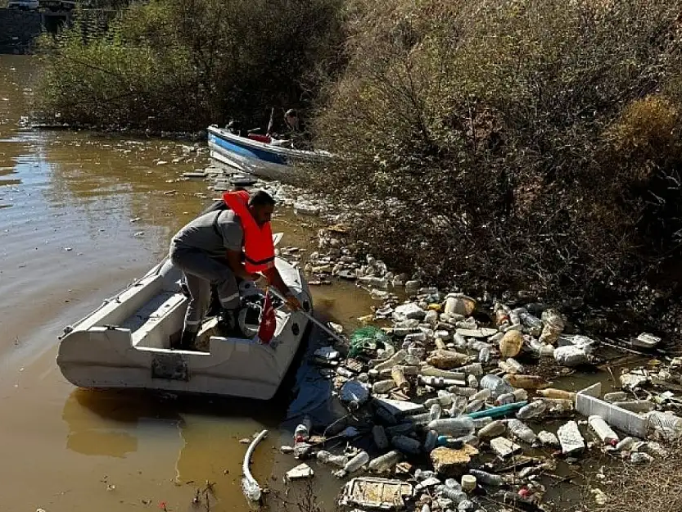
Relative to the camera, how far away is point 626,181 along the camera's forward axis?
7821mm

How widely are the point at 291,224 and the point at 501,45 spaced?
13.8ft

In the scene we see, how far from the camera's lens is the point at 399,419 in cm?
571

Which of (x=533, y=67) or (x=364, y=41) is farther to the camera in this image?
(x=364, y=41)

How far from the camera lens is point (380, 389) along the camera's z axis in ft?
20.4

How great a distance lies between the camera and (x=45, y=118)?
64.8 feet

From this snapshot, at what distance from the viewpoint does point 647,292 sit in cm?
755

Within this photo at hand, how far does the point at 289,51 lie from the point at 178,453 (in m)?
15.1

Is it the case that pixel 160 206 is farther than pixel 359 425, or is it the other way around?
pixel 160 206

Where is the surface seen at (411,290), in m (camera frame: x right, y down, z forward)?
(0.77, 0.38, 8.49)

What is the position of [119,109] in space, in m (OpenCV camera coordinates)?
(-5.65, -3.73, 19.54)

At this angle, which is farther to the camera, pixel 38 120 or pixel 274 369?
pixel 38 120

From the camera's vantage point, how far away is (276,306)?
7.11 m

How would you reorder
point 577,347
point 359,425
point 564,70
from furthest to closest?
point 564,70
point 577,347
point 359,425

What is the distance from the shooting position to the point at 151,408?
19.9 feet

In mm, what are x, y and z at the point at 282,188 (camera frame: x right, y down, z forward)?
(-1038, -1180, 13557)

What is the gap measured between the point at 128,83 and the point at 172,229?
9.31 m

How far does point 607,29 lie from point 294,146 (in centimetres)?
650

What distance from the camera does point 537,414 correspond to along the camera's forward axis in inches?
228

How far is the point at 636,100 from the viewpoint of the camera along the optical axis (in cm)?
796

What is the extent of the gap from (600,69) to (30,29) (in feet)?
161

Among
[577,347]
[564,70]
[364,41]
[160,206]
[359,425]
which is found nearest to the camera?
[359,425]

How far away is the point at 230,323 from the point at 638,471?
3.24 m
